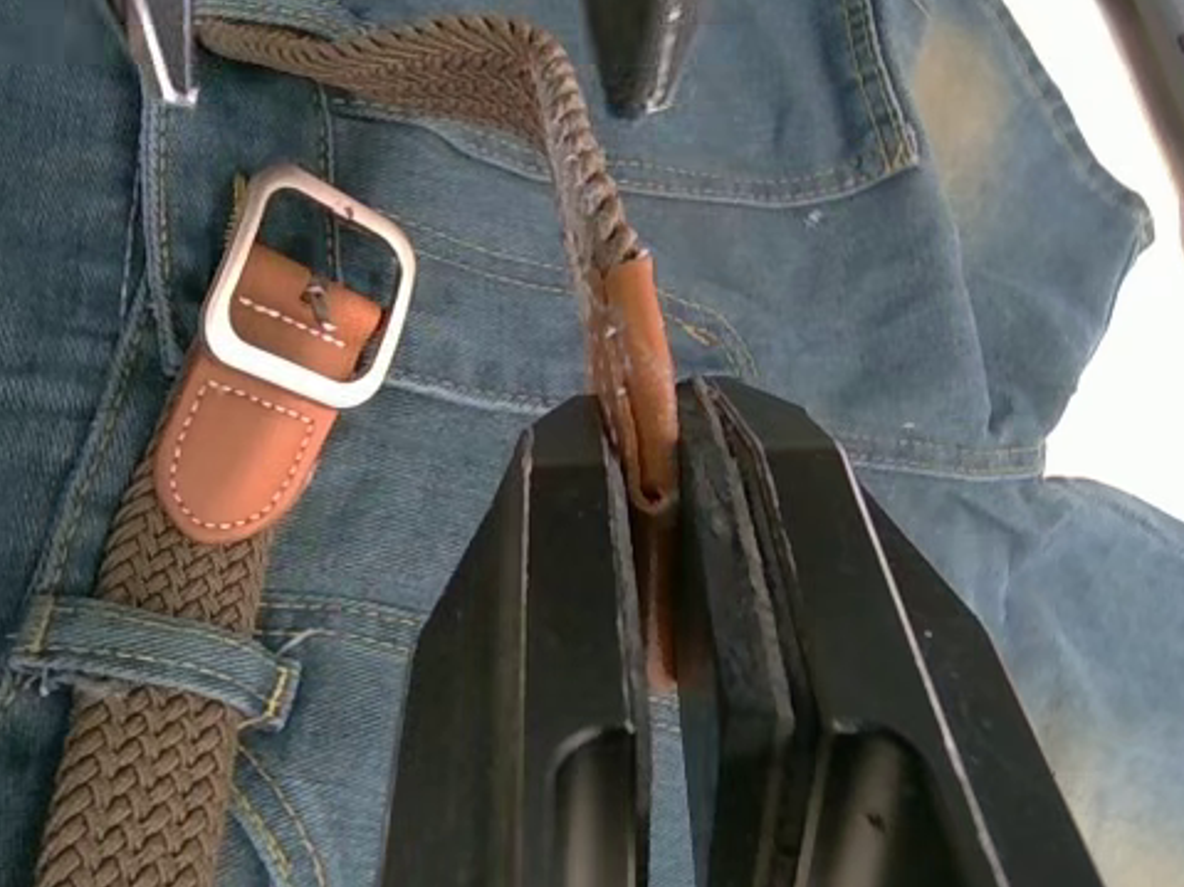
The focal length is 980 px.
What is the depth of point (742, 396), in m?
0.086
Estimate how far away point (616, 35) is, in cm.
14.6
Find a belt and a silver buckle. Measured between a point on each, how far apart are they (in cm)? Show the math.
Belt: pixel (129, 841), depth ≈ 16.0 cm
Silver buckle: pixel (285, 179), depth ≈ 20.7 cm
Gap in the image plane ≈ 11.7 cm
Depth gap = 20.7 - 16.0 = 4.7 cm
Total distance = √(gap in the image plane² + depth gap²) = √(11.7² + 4.7²) = 12.6 cm
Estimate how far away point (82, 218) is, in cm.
20.0
